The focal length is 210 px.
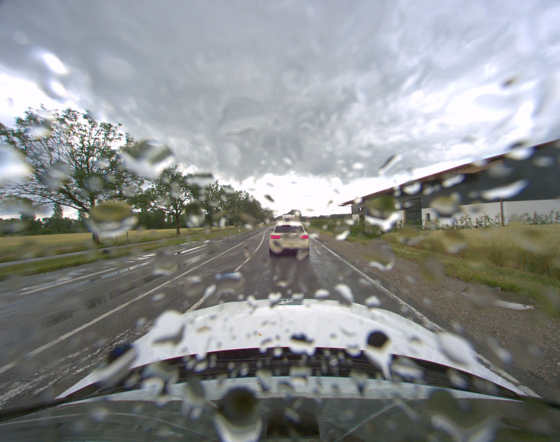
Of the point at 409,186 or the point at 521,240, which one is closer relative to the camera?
the point at 521,240

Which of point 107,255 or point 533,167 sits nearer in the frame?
point 107,255

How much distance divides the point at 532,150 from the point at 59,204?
46.9 m

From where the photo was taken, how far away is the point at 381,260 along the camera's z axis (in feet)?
26.6

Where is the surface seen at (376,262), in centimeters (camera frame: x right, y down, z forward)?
(332, 154, 755)

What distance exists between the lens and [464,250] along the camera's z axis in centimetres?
892

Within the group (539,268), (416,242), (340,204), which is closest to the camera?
(539,268)

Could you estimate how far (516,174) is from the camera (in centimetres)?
2295

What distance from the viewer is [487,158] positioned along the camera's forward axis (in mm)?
22039

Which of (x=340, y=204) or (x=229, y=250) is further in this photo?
(x=340, y=204)

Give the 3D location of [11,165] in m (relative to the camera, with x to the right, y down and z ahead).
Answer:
(-18.47, -3.65, 14.19)

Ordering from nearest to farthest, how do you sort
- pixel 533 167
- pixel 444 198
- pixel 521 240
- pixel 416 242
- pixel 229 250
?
1. pixel 521 240
2. pixel 229 250
3. pixel 416 242
4. pixel 533 167
5. pixel 444 198

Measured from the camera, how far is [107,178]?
17011 mm

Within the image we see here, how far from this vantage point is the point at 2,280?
7.65 metres

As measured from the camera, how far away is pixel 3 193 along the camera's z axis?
16.2 m

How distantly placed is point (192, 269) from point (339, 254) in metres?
5.91

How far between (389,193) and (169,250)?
161ft

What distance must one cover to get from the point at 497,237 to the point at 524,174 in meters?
22.9

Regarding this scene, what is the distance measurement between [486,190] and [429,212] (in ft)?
34.5

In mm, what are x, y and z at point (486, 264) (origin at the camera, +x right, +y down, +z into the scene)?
(6717, 1467, 6944)

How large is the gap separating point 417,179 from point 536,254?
1078 inches

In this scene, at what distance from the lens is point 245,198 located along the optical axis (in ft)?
229

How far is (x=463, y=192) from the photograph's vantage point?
28.6 m
